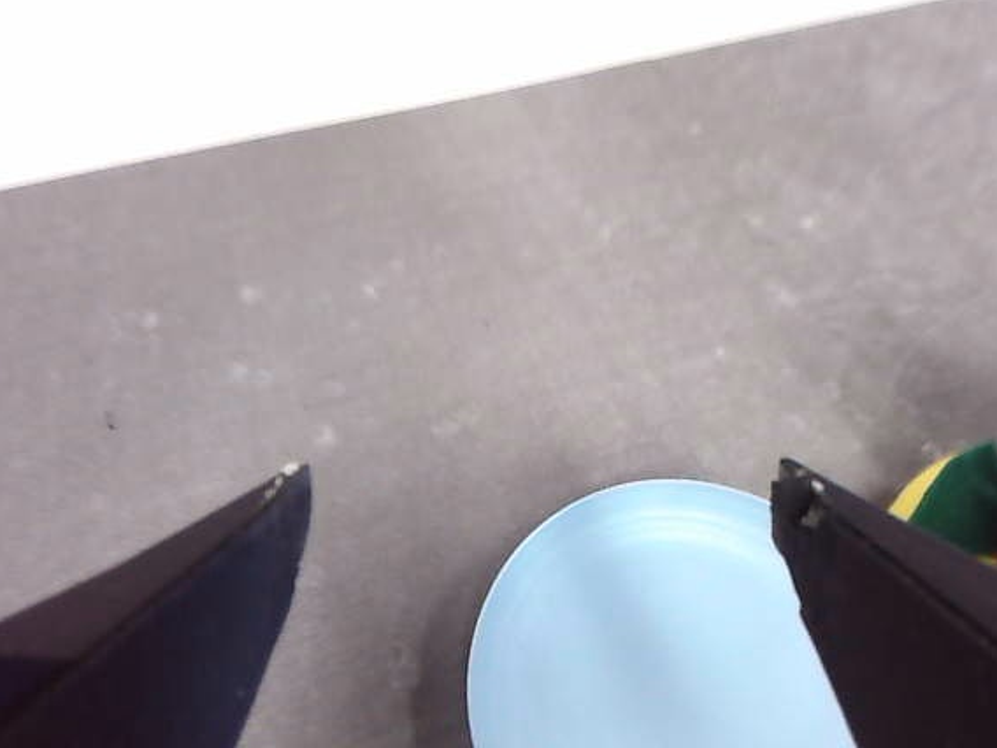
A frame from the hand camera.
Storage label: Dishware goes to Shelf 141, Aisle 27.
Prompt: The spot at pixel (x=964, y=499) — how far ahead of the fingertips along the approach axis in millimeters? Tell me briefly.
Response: Looks like 209 millimeters.

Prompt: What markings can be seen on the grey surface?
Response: The grey surface is marked with scattered pale specks and smudges.

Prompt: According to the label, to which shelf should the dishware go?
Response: Shelf 141

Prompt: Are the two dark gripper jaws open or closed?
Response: They are open.

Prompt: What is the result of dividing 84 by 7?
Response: Eighty-four divided by seven equals twelve.

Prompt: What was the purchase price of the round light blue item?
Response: The photo cannot show that.

